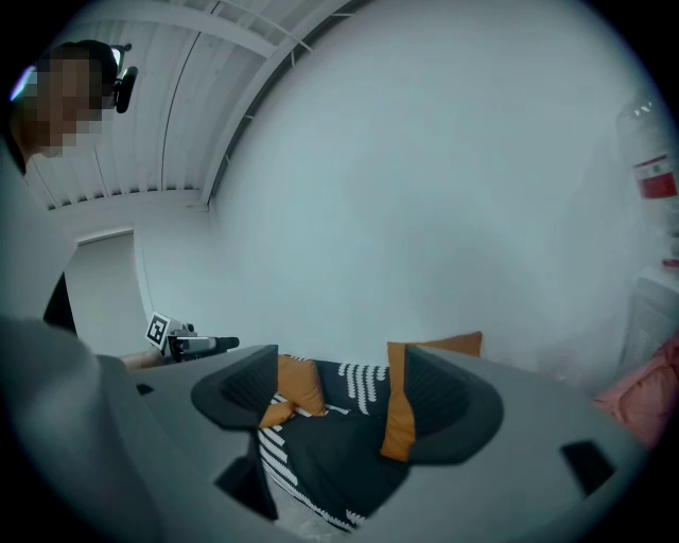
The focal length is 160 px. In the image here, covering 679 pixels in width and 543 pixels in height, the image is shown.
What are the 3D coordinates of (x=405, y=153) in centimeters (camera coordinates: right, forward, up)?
(24.7, 50.1, 43.5)

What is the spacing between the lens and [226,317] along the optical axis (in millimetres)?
1631

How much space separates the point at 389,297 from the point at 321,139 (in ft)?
2.800

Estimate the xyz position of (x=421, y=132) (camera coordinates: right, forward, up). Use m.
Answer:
(0.301, 0.444, 0.505)

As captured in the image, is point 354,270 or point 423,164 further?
point 354,270

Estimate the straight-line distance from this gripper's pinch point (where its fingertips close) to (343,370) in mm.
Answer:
917

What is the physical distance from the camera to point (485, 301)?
43.7 centimetres

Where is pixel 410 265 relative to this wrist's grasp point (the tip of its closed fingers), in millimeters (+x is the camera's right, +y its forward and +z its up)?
(274, 475, 65)

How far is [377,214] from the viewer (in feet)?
2.040

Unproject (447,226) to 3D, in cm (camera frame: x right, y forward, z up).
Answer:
(36.5, 47.8, 14.5)

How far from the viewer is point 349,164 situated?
0.646m

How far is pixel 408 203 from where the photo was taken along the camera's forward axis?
21.24 inches

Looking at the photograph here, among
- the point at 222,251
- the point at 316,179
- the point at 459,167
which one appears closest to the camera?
the point at 459,167

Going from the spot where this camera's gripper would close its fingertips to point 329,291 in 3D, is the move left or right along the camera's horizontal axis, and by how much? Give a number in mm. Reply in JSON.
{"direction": "left", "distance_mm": 49}

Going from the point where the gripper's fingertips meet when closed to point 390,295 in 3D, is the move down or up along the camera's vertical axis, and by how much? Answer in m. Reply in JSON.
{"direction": "down", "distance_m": 0.058}

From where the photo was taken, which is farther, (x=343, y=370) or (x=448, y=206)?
(x=343, y=370)

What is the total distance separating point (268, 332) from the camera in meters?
1.379

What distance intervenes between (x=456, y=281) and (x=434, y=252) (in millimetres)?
129

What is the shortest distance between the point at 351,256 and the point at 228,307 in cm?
177.4

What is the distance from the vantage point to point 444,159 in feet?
1.411

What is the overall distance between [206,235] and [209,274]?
19.74 inches

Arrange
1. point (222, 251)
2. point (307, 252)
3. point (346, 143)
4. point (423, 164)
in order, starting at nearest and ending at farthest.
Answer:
point (423, 164), point (346, 143), point (307, 252), point (222, 251)

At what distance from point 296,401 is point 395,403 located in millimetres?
700

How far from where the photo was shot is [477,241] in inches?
16.79

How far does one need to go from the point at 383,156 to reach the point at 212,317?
2151mm

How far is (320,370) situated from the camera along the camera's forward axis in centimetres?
94.5

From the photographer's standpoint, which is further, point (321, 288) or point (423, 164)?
point (321, 288)
